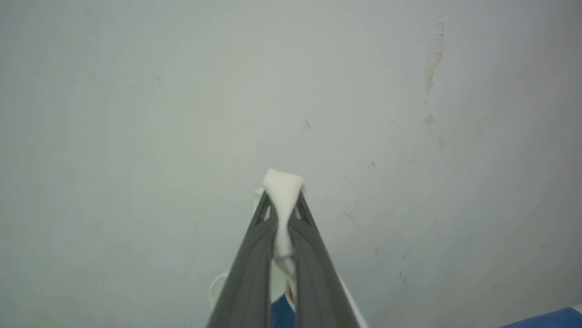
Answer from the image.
<question>which of the spot at pixel column 92, row 37 and the spot at pixel column 159, row 256 does the camera see from farther away</question>
<answer>The spot at pixel column 159, row 256</answer>
<question>which of the spot at pixel column 137, row 103 and the spot at pixel column 81, row 269 does the camera see from farther away</question>
<answer>The spot at pixel column 81, row 269</answer>
<question>which of the spot at pixel column 84, row 186 and the spot at pixel column 97, row 310 does the camera see from farther away</question>
<answer>The spot at pixel column 97, row 310</answer>
<question>From the camera, how far is the scuffed pale wall at column 409, row 136?</question>
<answer>31.8 centimetres</answer>
<question>Measure the spot at pixel column 159, row 256 to the scuffed pale wall at column 409, row 136, straight line.</question>
<answer>42.1 centimetres</answer>
<question>Tell me the distance from the viewpoint to the spot at pixel column 38, row 213.</question>
<answer>31.9 centimetres</answer>
